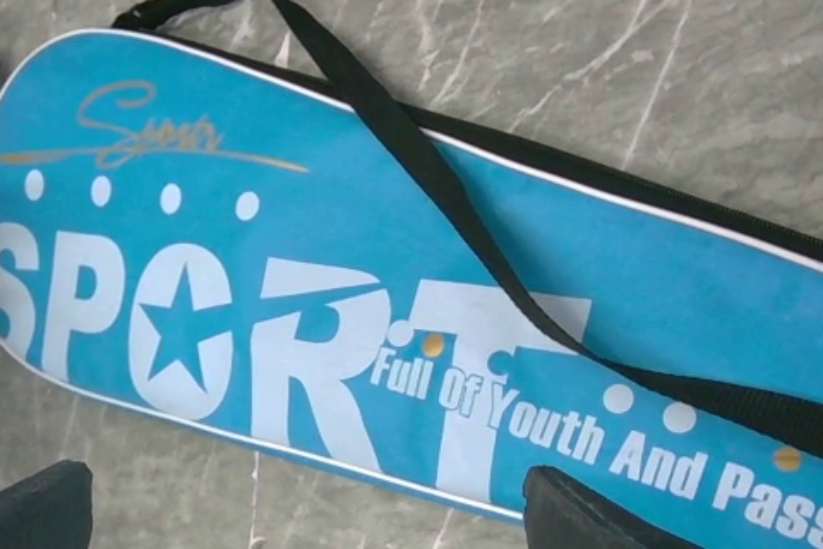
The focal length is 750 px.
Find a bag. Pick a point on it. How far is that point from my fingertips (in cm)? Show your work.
Where the fingertips would meet: at (303, 478), depth ≈ 14.9 cm
Bag: at (366, 285), depth ≈ 37.0 cm
Forward = object depth - fingertip depth = 37.0 - 14.9 = 22.1 cm
Right of the fingertips ≈ 2.2 cm
Down from the fingertips ≈ -6.8 cm
Total distance = sqrt(forward^2 + right^2 + down^2) = sqrt(22.1^2 + 2.2^2 + (-6.8)^2) = 23.2 cm
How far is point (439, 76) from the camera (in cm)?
38.0
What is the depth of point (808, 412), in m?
0.260
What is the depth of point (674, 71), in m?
0.318
